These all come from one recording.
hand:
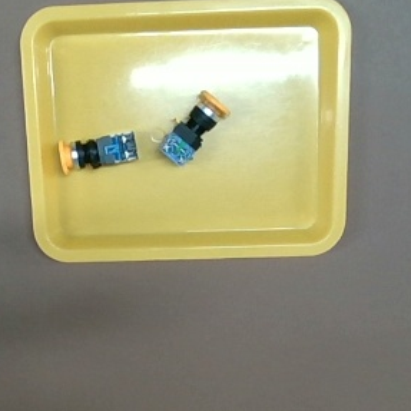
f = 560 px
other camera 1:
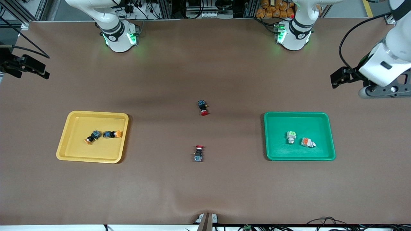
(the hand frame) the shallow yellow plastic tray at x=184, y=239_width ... 34 cm
